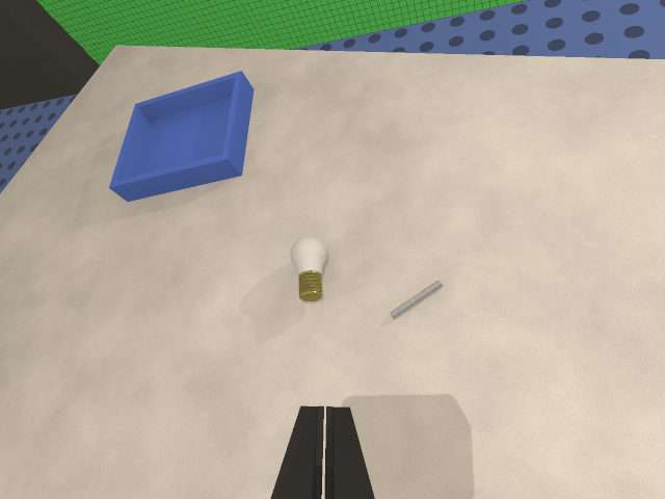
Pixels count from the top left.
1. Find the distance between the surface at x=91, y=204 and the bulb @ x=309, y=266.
That's roughly 245mm.
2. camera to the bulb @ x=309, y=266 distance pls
It's 256mm away.
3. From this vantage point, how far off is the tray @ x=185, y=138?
It's roughly 379mm from the lens.
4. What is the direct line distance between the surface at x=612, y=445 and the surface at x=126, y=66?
That's roughly 538mm.
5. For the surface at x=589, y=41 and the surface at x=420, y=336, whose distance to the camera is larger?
Probably the surface at x=589, y=41.
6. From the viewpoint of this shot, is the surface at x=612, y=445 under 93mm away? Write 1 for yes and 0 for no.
0
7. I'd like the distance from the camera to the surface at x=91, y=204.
387mm.
